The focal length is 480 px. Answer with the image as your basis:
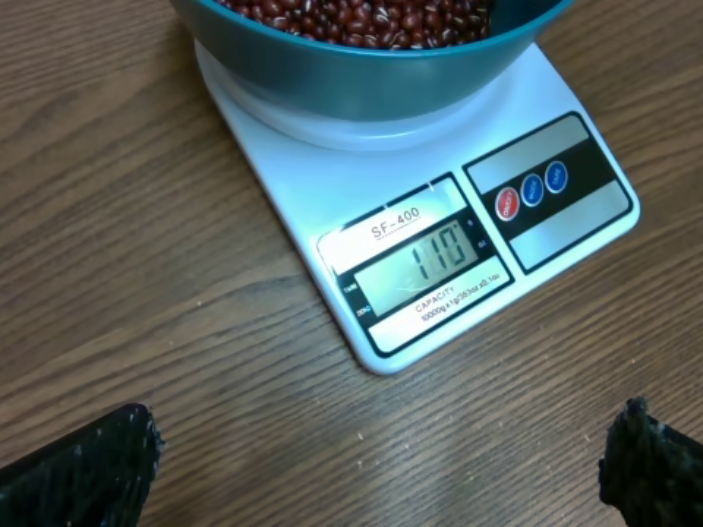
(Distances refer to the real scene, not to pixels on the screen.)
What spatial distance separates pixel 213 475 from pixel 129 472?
10.9cm

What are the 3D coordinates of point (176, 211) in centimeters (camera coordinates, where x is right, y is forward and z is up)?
(-7.8, 21.9, 2.3)

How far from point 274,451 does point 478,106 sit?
0.171 meters

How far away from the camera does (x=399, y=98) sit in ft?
0.515

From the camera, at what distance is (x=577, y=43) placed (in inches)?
10.21

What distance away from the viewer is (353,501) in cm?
18.7

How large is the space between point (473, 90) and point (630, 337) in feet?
0.445

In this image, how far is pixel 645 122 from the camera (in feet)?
0.807

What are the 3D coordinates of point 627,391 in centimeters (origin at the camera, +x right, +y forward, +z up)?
(12.4, 20.3, -5.8)

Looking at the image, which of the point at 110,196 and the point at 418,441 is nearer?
the point at 418,441

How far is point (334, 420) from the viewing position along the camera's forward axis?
19.6 centimetres

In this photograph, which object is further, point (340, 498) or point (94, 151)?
point (94, 151)

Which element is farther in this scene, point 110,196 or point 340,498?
point 110,196

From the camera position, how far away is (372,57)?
0.414ft

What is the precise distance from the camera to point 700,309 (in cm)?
21.6

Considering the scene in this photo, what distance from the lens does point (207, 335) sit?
0.204m

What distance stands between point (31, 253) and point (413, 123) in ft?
0.559
